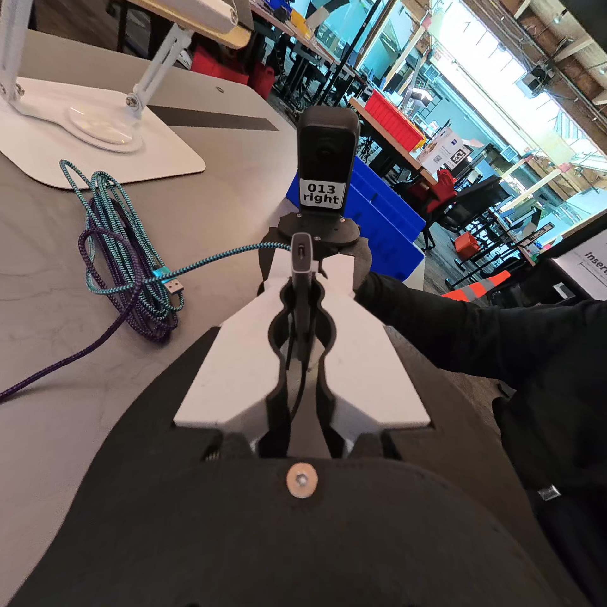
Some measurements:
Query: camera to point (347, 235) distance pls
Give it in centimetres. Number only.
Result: 22.2
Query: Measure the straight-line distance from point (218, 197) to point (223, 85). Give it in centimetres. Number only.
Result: 50.0
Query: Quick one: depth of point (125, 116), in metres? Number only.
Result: 0.352
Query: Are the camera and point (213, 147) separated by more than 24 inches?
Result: no
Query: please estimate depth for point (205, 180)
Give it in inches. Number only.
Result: 15.3
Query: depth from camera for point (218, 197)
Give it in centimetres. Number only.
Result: 38.2
